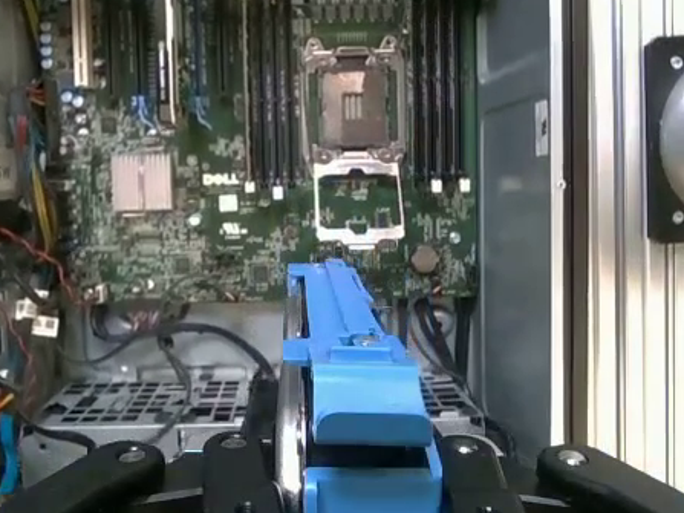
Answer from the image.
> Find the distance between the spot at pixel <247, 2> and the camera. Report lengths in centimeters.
41.0
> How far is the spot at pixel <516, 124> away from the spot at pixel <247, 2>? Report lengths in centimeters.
20.3
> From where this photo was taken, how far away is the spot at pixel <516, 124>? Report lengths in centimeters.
37.9
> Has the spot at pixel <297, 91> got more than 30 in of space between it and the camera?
Nope.
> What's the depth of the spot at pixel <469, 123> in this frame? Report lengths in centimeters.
45.2
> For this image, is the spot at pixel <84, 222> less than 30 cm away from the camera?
Nope.
